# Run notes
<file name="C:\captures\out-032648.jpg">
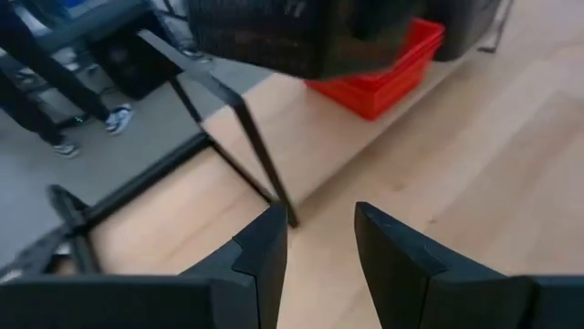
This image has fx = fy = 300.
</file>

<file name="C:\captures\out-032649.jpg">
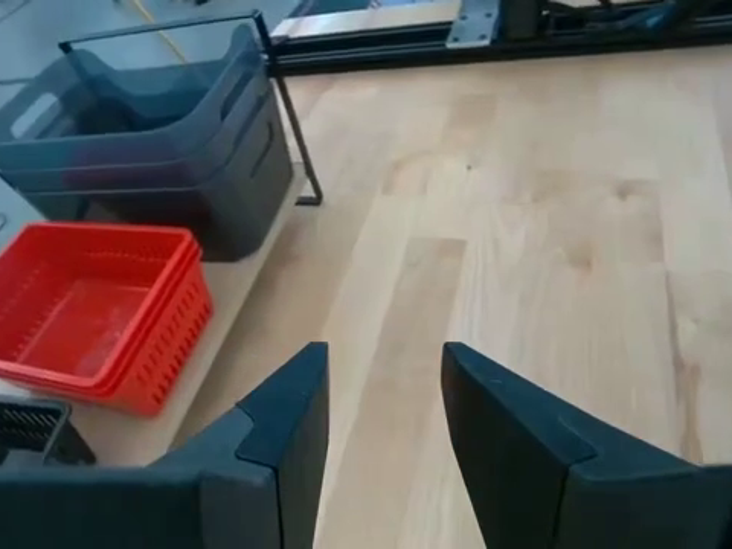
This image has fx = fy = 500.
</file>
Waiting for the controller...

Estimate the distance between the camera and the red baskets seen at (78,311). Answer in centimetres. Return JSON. {"result_cm": 38.2}
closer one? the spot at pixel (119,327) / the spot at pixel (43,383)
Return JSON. {"result": "spot at pixel (43,383)"}
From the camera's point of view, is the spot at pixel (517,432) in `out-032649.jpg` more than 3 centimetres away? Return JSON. {"result": true}
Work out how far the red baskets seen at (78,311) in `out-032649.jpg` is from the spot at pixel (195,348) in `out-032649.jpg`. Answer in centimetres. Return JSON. {"result_cm": 12.1}
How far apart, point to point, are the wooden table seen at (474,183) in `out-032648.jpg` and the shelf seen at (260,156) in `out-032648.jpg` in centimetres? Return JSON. {"result_cm": 24.5}
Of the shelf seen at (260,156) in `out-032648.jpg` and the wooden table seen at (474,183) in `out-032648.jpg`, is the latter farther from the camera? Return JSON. {"result": true}
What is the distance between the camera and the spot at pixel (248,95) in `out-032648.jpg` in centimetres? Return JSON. {"result_cm": 43.9}
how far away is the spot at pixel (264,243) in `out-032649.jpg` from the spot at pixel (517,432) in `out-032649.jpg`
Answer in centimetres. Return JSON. {"result_cm": 35.0}
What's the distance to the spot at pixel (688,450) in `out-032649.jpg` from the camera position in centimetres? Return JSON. {"result_cm": 27.9}
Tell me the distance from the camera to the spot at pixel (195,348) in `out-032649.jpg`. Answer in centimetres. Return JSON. {"result_cm": 33.9}
